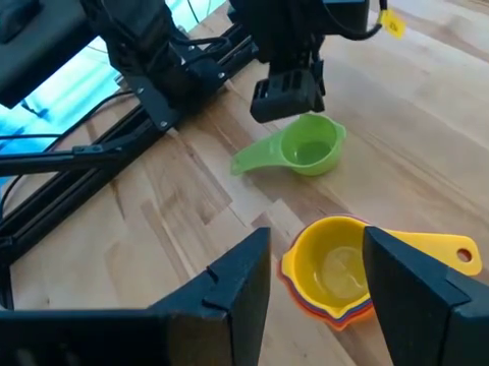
Given the location of the yellow cup @ (x=320, y=268), the move that brings the handle @ (x=259, y=156) there in camera terms is 2.4 in to the right, 4.1 in down and 3.5 in back.
the on-screen vertical direction for getting the yellow cup @ (x=320, y=268) to the green cup @ (x=302, y=147) is up
